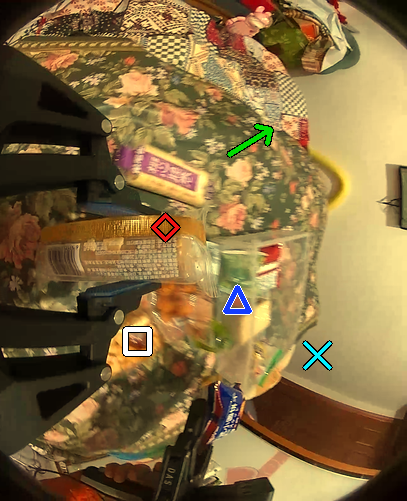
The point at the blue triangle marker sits 23.1 cm from the camera.
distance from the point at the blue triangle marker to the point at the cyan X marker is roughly 195.9 cm
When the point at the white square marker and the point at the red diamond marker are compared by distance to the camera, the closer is the point at the red diamond marker.
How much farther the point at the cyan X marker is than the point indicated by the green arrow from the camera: 117.6 cm.
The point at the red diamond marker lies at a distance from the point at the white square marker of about 12.2 cm.
